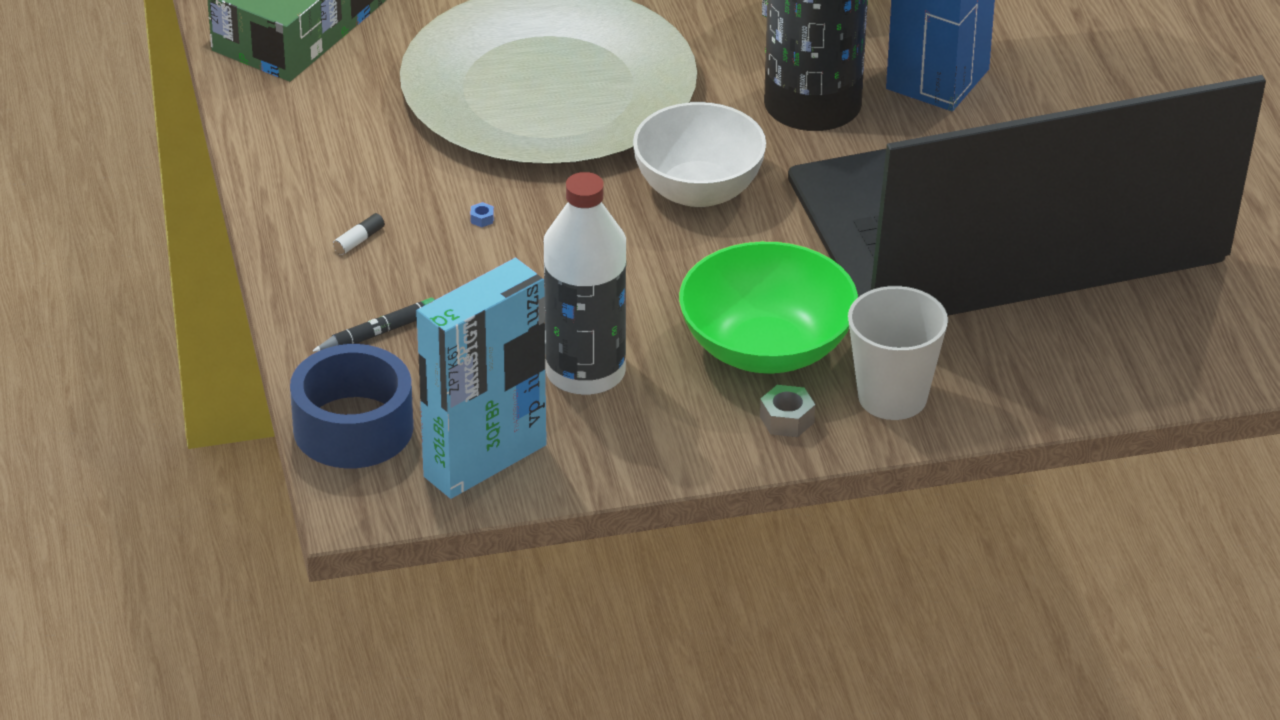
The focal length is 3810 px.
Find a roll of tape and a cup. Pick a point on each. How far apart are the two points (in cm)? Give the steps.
Roll of tape: at (356, 430), depth: about 302.1 cm
Cup: at (895, 349), depth: about 303.1 cm
Difference across the image: about 43.3 cm
Depth difference = 303.1 - 302.1 = 1.0 cm
Distance = sqrt(difference across the image^2 + depth difference^2) = sqrt(43.3^2 + 1.0^2) = 43.3 cm
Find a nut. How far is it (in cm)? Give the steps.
Pixel: (787, 402)
Opposite edges: (760, 411), (814, 411)
Size in the image = 814 - 760 = 54 px
Real size: about 4.4 cm
Depth = focal length * real size / size in the image = 3810 * 4.4 / 54 = 310.4 cm
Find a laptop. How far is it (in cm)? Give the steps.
Pixel: (1042, 198)
Opposite edges: (824, 246), (1247, 168)
Size in the image = sqrt((1247 - 824)^2 + (246 - 168)^2) = 430 px
Real size: about 36.3 cm
Depth = focal length * real size / size in the image = 3810 * 36.3 / 430 = 321.6 cm
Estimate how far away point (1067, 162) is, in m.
3.100
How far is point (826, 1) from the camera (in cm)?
329.6
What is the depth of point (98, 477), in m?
4.205
